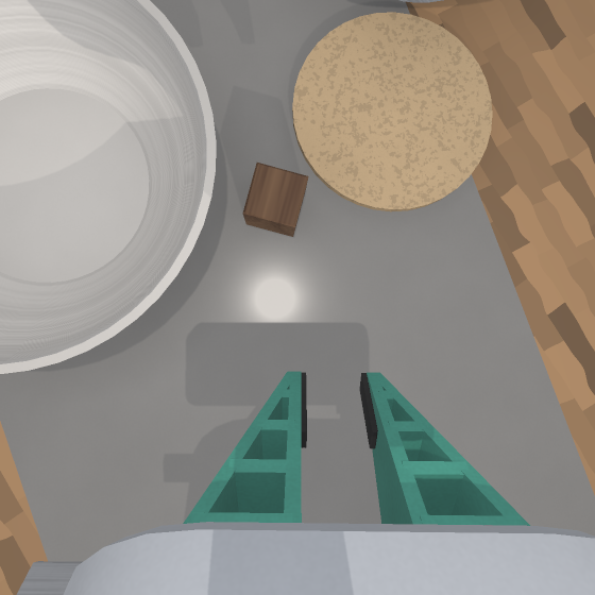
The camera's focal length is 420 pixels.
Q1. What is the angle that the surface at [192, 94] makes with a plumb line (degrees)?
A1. approx. 22°

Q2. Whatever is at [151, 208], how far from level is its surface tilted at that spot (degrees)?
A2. approx. 36°

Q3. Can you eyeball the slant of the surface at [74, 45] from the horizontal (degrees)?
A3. approx. 43°

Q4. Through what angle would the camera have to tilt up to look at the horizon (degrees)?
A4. approx. 86°

